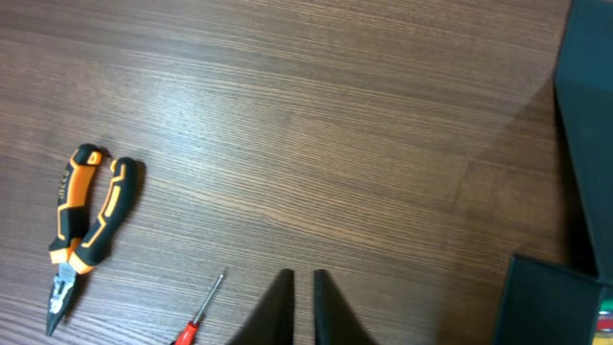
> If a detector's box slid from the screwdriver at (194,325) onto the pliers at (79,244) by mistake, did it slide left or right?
Left.
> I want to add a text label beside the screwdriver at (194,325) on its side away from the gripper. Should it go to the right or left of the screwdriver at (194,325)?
Left.
